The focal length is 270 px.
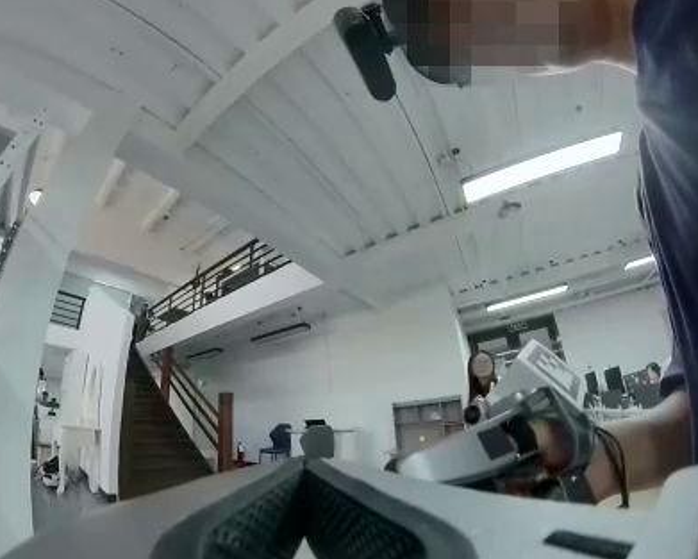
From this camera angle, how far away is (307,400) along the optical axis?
3770mm

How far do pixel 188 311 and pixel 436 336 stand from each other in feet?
15.22

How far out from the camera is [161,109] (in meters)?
1.34

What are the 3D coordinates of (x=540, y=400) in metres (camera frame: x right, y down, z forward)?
(0.143, 0.081, 0.167)

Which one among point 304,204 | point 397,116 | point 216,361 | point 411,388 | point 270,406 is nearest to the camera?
point 397,116

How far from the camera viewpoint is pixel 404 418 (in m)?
3.25

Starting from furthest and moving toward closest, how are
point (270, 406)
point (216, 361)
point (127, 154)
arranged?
point (216, 361)
point (270, 406)
point (127, 154)

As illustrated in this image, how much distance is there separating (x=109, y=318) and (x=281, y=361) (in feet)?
8.86

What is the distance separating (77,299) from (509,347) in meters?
9.15

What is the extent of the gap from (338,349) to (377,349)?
0.61 meters

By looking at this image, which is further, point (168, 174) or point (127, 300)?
point (127, 300)

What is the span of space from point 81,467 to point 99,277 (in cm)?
439.3

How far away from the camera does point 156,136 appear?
1.34 m

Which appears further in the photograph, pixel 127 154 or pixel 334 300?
pixel 334 300

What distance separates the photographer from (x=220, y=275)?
181.49 inches

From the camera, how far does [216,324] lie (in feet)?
12.68

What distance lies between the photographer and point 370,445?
3.19 meters

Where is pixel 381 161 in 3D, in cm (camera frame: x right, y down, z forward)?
(25.9, -91.2, 208.1)

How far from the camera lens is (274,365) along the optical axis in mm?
4252

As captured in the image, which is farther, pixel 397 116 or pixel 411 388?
pixel 411 388

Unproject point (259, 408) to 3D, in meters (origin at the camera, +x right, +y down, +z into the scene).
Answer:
(-1.491, 2.171, 4.030)

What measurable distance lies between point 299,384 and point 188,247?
4263 millimetres

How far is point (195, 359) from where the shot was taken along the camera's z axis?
4996mm
